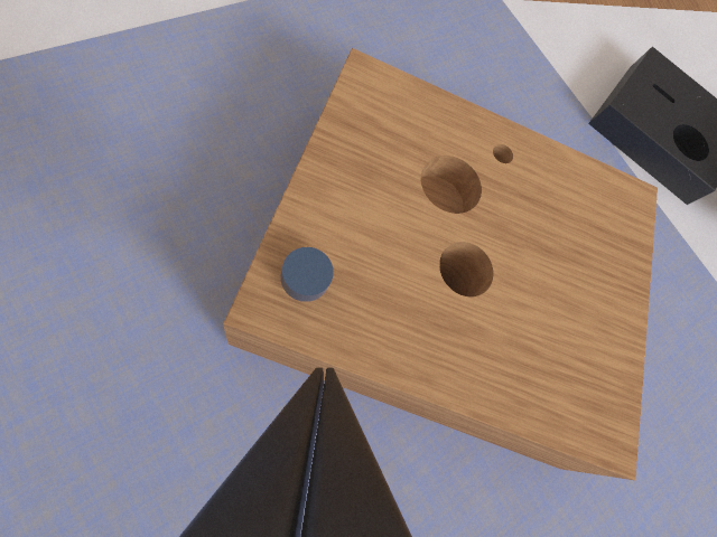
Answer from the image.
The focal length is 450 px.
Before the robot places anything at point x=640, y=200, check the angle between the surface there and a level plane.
0°.

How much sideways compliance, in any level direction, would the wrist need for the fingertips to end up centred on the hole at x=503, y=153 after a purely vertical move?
13.5 cm.

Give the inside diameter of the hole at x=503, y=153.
1.0 cm.

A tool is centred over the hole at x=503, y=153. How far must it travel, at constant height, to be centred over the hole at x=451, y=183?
3.3 cm.

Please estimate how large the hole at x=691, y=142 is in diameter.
2.6 cm.

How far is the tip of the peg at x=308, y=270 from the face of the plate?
0.9 cm.

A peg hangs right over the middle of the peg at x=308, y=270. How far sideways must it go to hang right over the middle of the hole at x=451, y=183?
7.8 cm.

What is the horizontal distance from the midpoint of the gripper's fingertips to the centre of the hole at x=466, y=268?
7.7 cm.

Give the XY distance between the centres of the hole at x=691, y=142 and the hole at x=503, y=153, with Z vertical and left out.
15.7 cm.

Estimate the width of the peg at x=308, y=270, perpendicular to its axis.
1.8 cm.

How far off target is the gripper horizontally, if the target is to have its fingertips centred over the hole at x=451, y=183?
10.3 cm.

